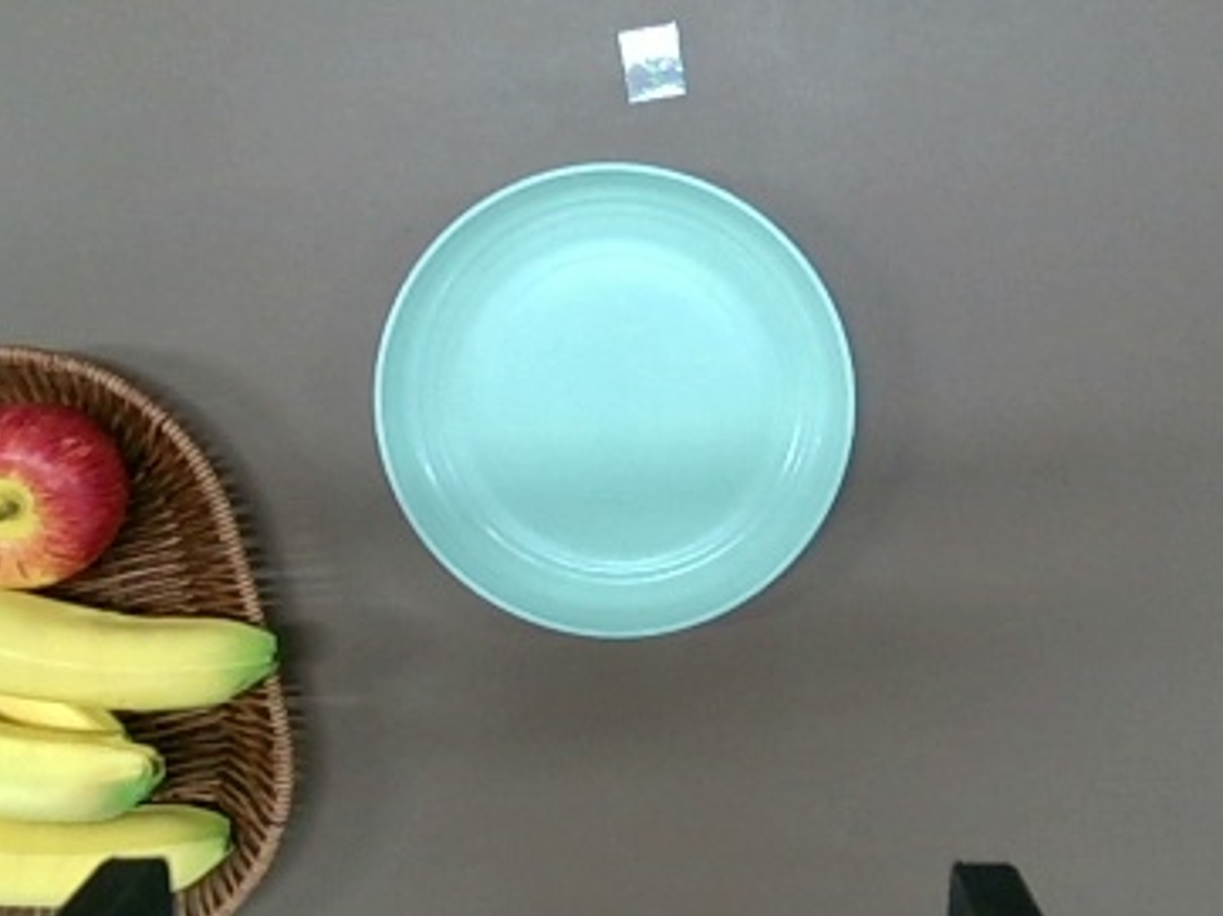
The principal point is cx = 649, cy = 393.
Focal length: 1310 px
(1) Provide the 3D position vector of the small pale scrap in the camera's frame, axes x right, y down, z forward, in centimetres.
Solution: 0.1, -14.3, 54.4
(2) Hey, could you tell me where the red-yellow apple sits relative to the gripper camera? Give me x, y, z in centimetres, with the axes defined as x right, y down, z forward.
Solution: -24.5, 3.5, 51.1
